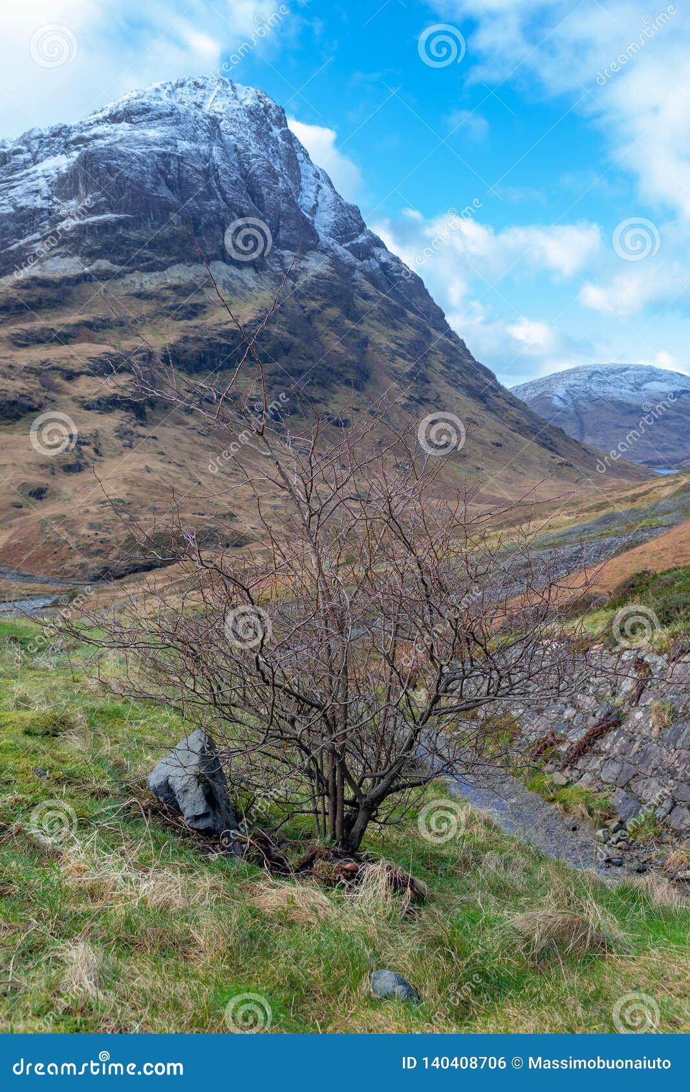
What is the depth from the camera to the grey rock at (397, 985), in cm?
333.0
